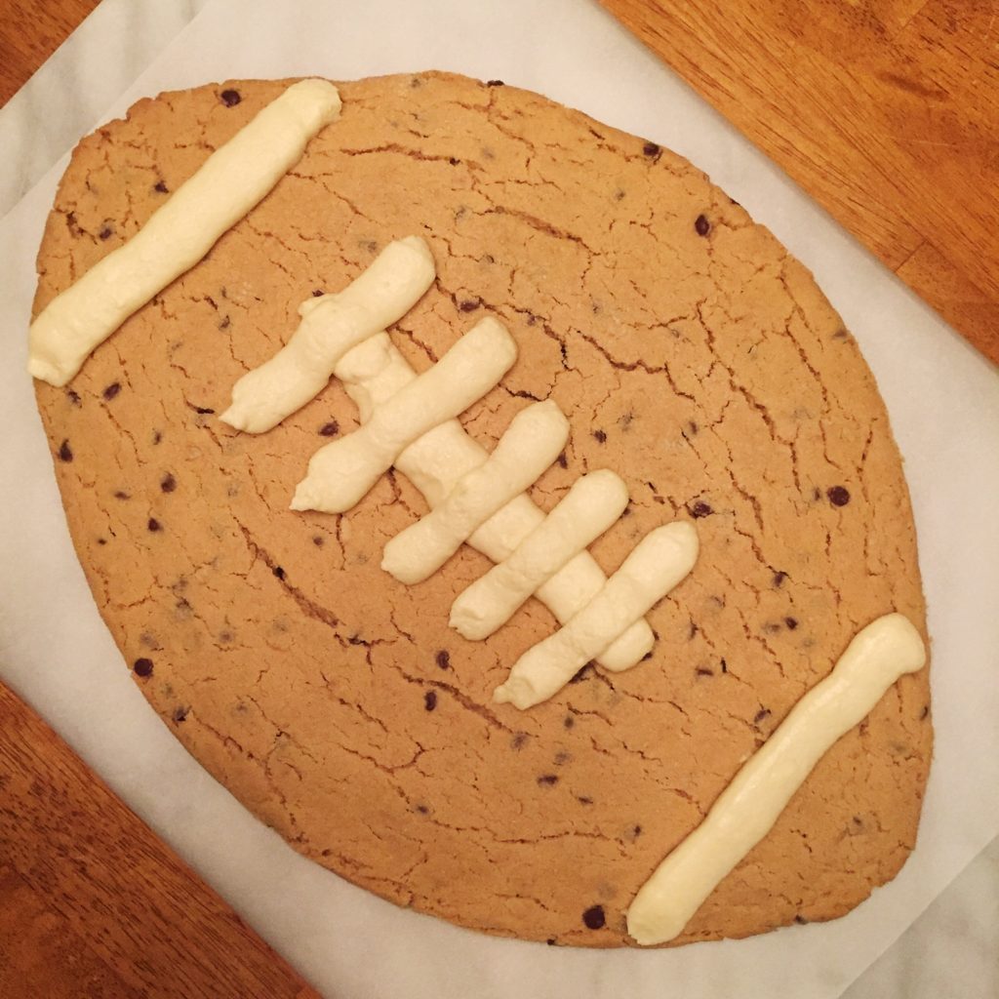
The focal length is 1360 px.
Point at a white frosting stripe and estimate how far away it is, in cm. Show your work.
Location: (775, 779)
Endpoints: (636, 940), (909, 622)
Span in the image = √((909 - 636)² + (940 - 622)²) = 419 px
Physical span ≈ 12.9 cm
Depth = focal length × physical span / span in the image = 1360 × 12.9 / 419 = 41.9 cm
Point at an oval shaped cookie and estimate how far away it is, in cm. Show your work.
Location: (382, 649)
Endpoints: (95, 133), (880, 882)
Span in the image = √((880 - 95)² + (882 - 133)²) = 1085 px
Physical span ≈ 33.9 cm
Depth = focal length × physical span / span in the image = 1360 × 33.9 / 1085 = 42.5 cm
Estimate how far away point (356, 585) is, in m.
0.421
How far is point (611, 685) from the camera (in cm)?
42.0
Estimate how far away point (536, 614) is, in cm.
41.9
